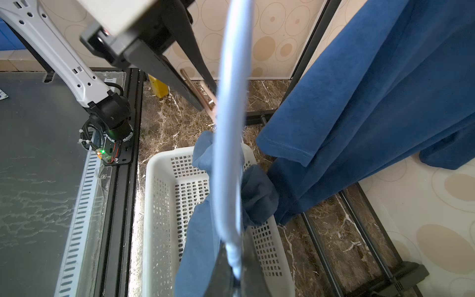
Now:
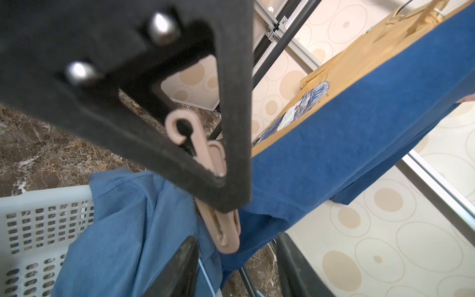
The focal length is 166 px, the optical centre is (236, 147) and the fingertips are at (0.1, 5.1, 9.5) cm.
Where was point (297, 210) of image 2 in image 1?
[305, 155]
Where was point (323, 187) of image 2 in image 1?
[315, 136]
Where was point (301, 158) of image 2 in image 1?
[293, 117]
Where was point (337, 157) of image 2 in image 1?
[316, 113]
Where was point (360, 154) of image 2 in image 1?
[333, 109]
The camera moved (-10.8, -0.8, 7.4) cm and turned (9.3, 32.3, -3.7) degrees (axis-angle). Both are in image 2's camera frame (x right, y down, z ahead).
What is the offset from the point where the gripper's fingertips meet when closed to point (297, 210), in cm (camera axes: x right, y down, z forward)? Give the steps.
Same point in image 1: (305, 155)
Lens distortion: small
With the camera's turn undone = (305, 155) rotated by (-9.3, -32.3, 3.7) degrees = (206, 183)
Disparity in x = 206 - 297 = -91 px
Pixels from centre = 206 - 236 = -30 px
Depth = (focal length · move right - pixels from centre · move ahead) / disparity = (166 · (-10.8) - (-30) · 7.4) / (-91) = (-1792.8 - (-222)) / (-91) = -1570.8 / (-91) = 17.3 cm
Right of the camera ≈ 6.4 cm
Down from the camera ≈ 6.2 cm
From the fingertips = (right, down, depth) - fingertips = (6.4, 6.2, 17.3) - (0.1, 5.1, 9.5) = (6.3, 1.1, 7.8) cm
Would closing now pinch that exact spot? no
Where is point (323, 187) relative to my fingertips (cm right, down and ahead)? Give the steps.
Same point in image 1: (315, 136)
Lens distortion: small
With the camera's turn undone = (315, 136) rotated by (-9.3, -32.3, 3.7) degrees = (216, 165)
Disparity in x = 216 - 323 = -107 px
Pixels from centre = 216 - 236 = -20 px
Depth = (focal length · move right - pixels from centre · move ahead) / disparity = (166 · (-10.8) - (-20) · 7.4) / (-107) = (-1792.8 - (-148)) / (-107) = -1644.8 / (-107) = 15.4 cm
Right of the camera ≈ 8.1 cm
Down from the camera ≈ 3.5 cm
From the fingertips = (right, down, depth) - fingertips = (8.1, 3.5, 15.4) - (0.1, 5.1, 9.5) = (8.0, -1.6, 5.9) cm
Would closing now pinch that exact spot? no
